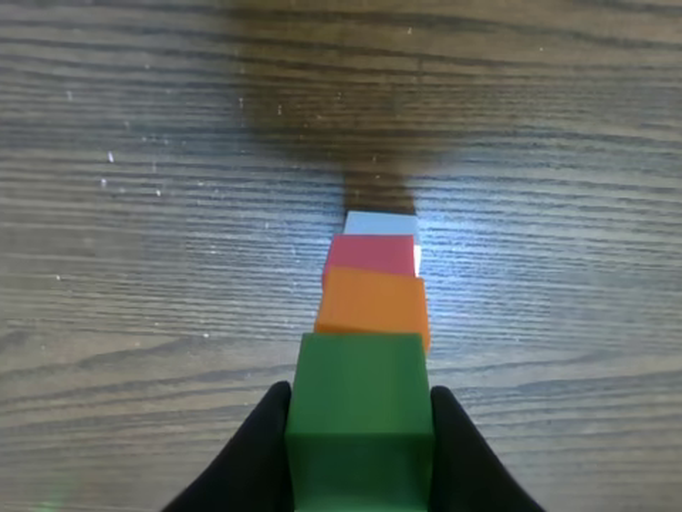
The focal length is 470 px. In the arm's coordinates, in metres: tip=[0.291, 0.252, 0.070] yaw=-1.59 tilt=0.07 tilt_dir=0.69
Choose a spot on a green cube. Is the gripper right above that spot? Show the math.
Green cube: at (360, 428)
Where the gripper would land: (367, 403)
Offset right in the picture ~ 0.000 m
Offset up in the picture ~ 0.011 m (measured parallel to the ground, though from here the point appears below the landing spot)
Picture right, in the arm's axes = (cos(yaw), sin(yaw)) = (cos(-1.59), sin(-1.59)) = (-0.019, -1.000)
Picture up, in the arm's axes = (-sin(yaw), cos(yaw)) = (1.000, -0.019)
Move = offset right * picture right + offset up * picture up = 0.000 * (-0.019, -1.000) + 0.011 * (1.000, -0.019) = (0.011, 0.000) m
Target = tip + move = (0.291, 0.252) + (0.011, 0.000) = (0.302, 0.252) m
Length of the move = sqrt(0.011**2 + 0.000**2) = 0.011 m
Lined up (within 0.02 m)? 0.011 < 0.02, so yes
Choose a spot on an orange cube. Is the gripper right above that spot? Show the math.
Orange cube: at (372, 303)
Where the gripper would land: (367, 403)
Offset right in the picture ~ 0.000 m
Offset up in the picture ~ 0.012 m
Picture right, in the arm's axes = (cos(yaw), sin(yaw)) = (cos(-1.59), sin(-1.59)) = (-0.019, -1.000)
Picture up, in the arm's axes = (-sin(yaw), cos(yaw)) = (1.000, -0.019)
Move = offset right * picture right + offset up * picture up = 0.000 * (-0.019, -1.000) + 0.012 * (1.000, -0.019) = (0.012, 0.000) m
Target = tip + move = (0.291, 0.252) + (0.012, 0.000) = (0.303, 0.252) m
Length of the move = sqrt(0.012**2 + 0.000**2) = 0.012 m
Lined up (within 0.02 m)? 0.012 < 0.02, so yes
